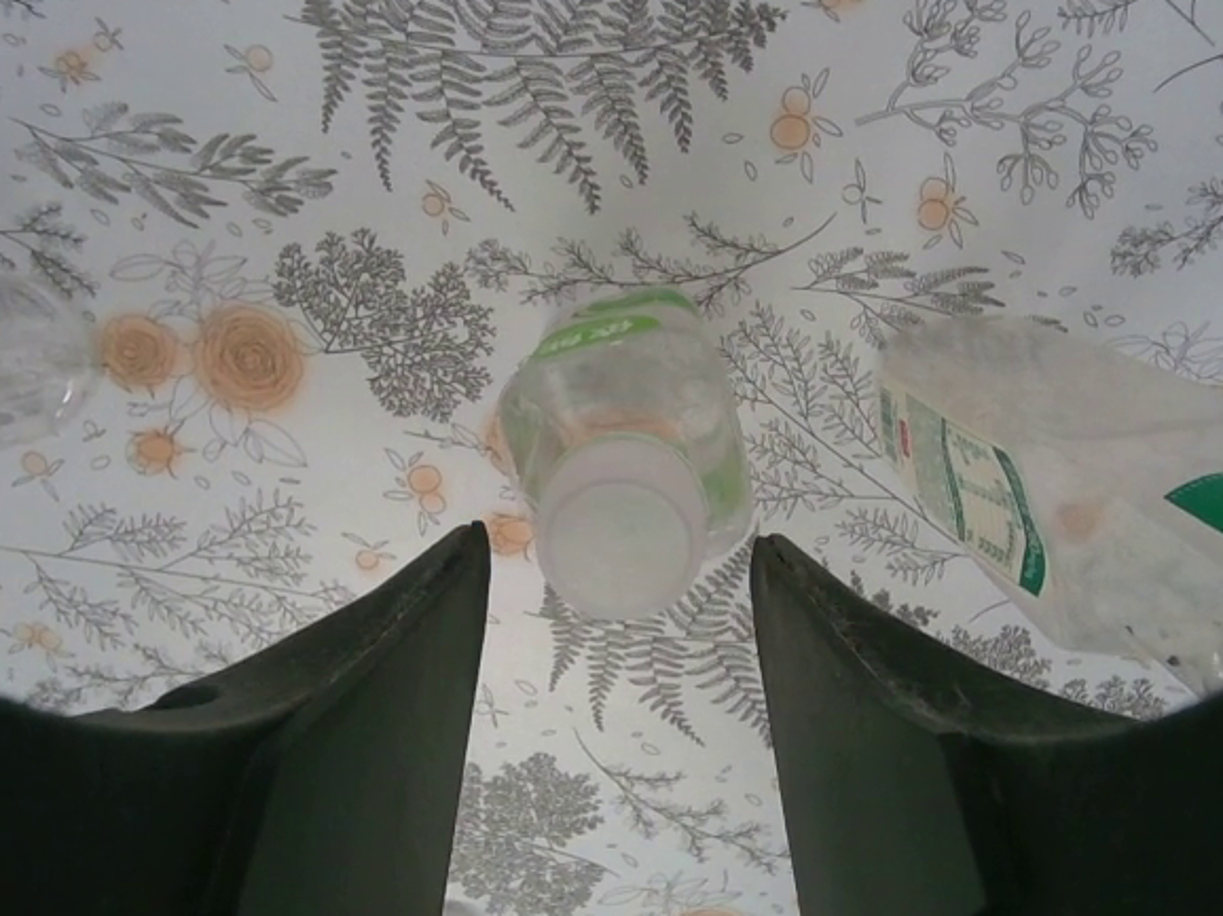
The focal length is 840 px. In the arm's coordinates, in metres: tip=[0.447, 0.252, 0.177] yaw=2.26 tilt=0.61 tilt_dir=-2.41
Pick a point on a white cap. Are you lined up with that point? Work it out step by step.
White cap: pixel (621, 544)
Where the gripper would land if lowered straight down: (620, 531)
Error right in the picture ≈ 0.000 m
Error up in the picture ≈ -0.003 m
Picture right, in the arm's axes = (cos(yaw), sin(yaw)) = (cos(2.26), sin(2.26)) = (-0.636, 0.772)
Picture up, in the arm's axes = (-sin(yaw), cos(yaw)) = (-0.772, -0.636)
Move = error right * picture right + error up * picture up = 0.000 * (-0.636, 0.772) + (-0.003) * (-0.772, -0.636) = (0.002, 0.002) m
Target = tip + move = (0.447, 0.252) + (0.002, 0.002) = (0.449, 0.254) m
Length of the move = sqrt(0.002^2 + 0.002^2) = 0.003 m
Lined up (within 0.02 m)? 0.003 < 0.02, so yes
